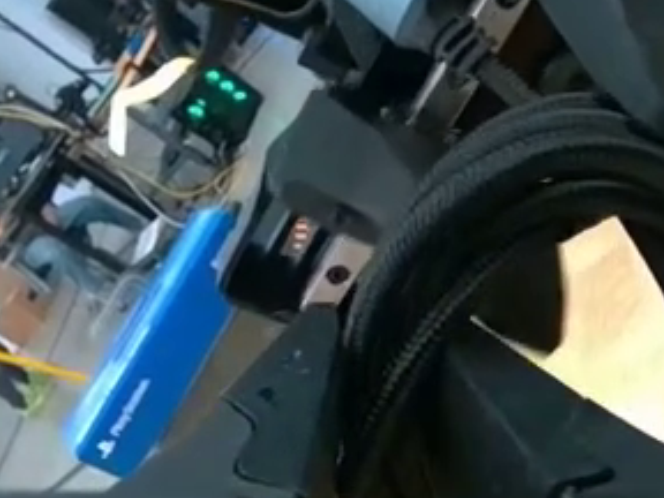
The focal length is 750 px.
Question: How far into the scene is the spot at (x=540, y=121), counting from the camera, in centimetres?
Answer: 9.8 cm.

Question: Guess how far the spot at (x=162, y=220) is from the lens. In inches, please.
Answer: 183.6 in.

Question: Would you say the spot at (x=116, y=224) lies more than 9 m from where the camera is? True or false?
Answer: False.

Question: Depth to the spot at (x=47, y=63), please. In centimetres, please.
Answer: 490.8 cm.

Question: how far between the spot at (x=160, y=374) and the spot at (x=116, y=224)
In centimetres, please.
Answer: 457.8 cm.

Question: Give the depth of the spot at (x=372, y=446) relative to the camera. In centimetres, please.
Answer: 9.2 cm.

